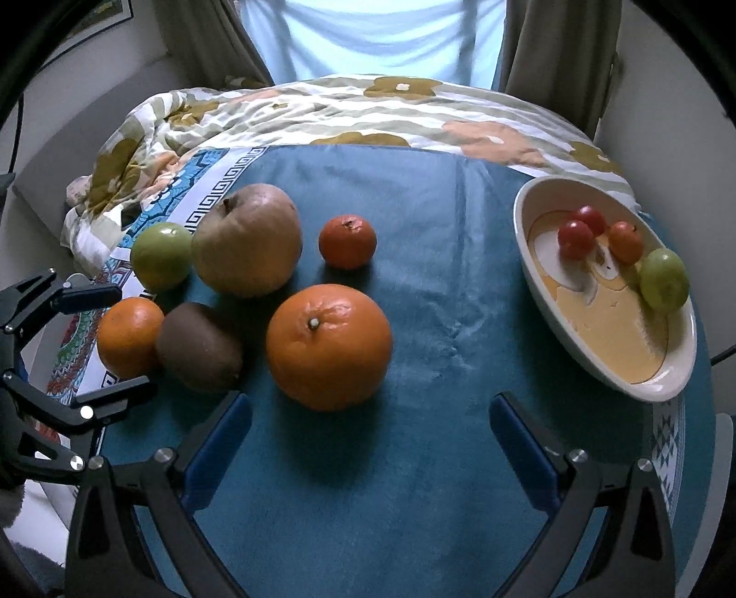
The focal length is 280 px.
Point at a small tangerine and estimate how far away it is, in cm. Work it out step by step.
Pixel: (347, 242)
Edges: (318, 242), (376, 242)
Size in the image = 376 − 318 = 58 px
Actual size ≈ 3.7 cm
Depth = focal length × actual size ÷ size in the image = 280 × 3.7 ÷ 58 = 17.9 cm
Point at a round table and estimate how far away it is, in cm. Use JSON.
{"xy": [414, 483], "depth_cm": 12.1}
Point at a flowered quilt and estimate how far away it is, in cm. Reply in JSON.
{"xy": [368, 115], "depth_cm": 68.4}
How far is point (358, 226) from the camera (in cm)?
16.7
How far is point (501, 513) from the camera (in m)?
0.108
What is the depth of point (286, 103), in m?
0.762
